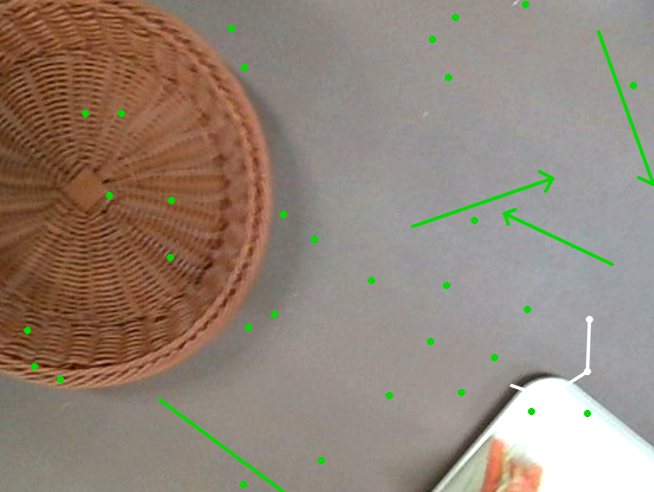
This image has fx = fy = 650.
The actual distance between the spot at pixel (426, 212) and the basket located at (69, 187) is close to 0.287m.
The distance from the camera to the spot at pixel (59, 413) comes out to 0.555m.
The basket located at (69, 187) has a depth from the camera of 0.517m.
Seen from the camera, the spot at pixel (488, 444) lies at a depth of 0.561m.
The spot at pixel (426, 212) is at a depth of 0.541m.
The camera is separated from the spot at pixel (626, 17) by 0.525m.
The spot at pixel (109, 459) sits 0.561m from the camera.
